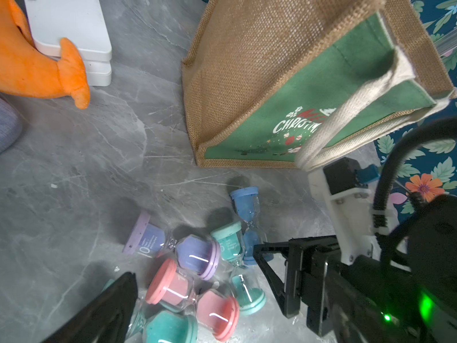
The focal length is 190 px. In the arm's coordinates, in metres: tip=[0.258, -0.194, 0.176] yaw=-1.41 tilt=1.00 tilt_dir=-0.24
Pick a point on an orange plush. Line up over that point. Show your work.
Orange plush: pixel (9, 67)
Where the gripper would land: (168, 272)
Offset right in the image ≈ -0.163 m
Offset up in the image ≈ 0.157 m
Image right, in the arm's axes = (cos(yaw), sin(yaw)) = (cos(-1.41), sin(-1.41)) = (0.160, -0.987)
Image up, in the arm's axes = (-sin(yaw), cos(yaw)) = (0.987, 0.160)
Move = offset right × image right + offset up × image up = -0.163 × (0.160, -0.987) + 0.157 × (0.987, 0.160) = (0.129, 0.186) m
Target = tip + move = (0.258, -0.194) + (0.129, 0.186) = (0.387, -0.008) m
Distance to move = √(0.129² + 0.186²) = 0.226 m
Lined up before the move (within 0.02 m)? 0.226 ≥ 0.02, so no
